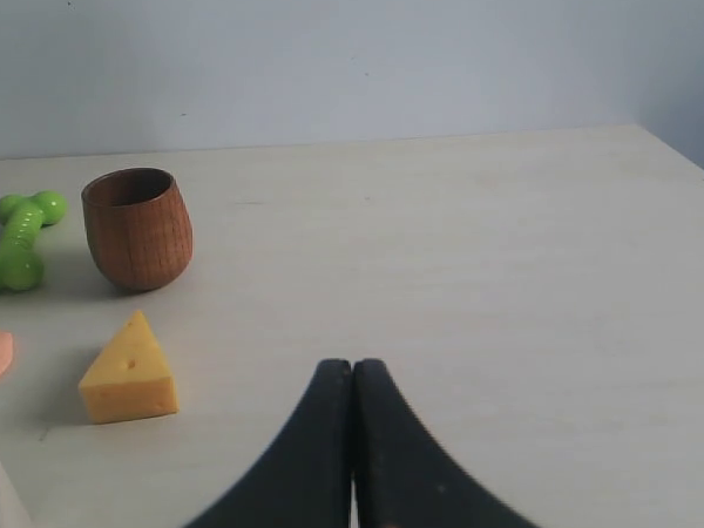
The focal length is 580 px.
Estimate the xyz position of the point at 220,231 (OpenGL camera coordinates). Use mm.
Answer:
(-114, 28, -497)

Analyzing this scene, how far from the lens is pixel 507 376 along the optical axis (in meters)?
0.352

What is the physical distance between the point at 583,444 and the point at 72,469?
26.7 cm

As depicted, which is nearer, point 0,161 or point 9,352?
point 9,352

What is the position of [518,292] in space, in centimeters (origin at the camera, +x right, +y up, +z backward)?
(11.9, -2.0, -41.8)

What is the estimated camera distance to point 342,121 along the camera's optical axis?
642 mm

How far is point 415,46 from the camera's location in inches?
23.63

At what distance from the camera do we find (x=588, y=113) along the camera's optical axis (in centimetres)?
66.5

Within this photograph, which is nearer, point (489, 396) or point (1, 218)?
point (489, 396)

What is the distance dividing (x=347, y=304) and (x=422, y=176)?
0.693 ft

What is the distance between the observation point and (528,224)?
49.5 centimetres

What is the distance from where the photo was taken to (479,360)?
1.190ft

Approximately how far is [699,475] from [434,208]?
11.47 inches

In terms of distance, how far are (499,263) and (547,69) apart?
0.294m

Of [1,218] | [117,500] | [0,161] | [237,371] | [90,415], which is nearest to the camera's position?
[117,500]

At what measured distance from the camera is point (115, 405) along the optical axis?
31.9cm

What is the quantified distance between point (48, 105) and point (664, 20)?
0.653m

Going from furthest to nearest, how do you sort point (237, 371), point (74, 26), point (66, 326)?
point (74, 26)
point (66, 326)
point (237, 371)

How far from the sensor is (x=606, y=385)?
344 millimetres

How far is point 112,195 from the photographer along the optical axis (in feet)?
1.387

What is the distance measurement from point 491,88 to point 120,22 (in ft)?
1.279

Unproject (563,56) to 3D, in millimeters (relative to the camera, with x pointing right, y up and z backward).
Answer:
(228, 223, -622)

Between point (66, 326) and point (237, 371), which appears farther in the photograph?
point (66, 326)
